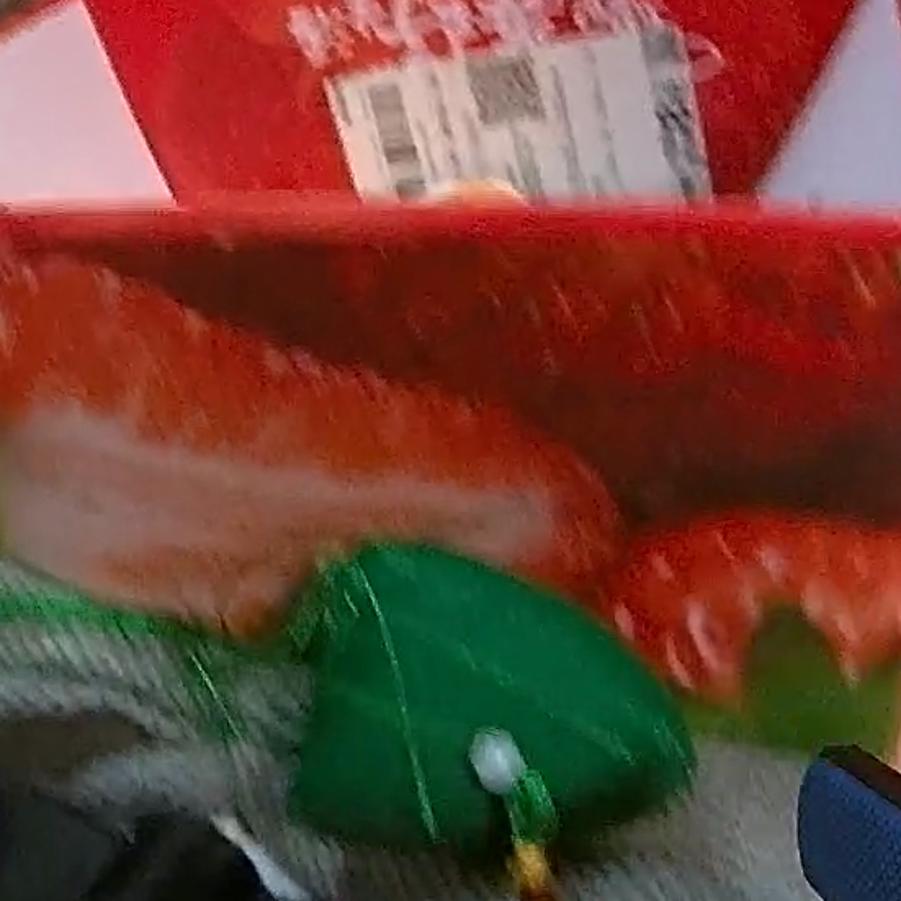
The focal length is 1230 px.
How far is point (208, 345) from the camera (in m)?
0.23
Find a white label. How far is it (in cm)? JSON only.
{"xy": [600, 112], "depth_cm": 41.5}
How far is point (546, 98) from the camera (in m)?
0.42
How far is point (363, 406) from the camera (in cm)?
23.2
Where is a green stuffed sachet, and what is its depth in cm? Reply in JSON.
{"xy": [427, 651], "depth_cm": 20.9}
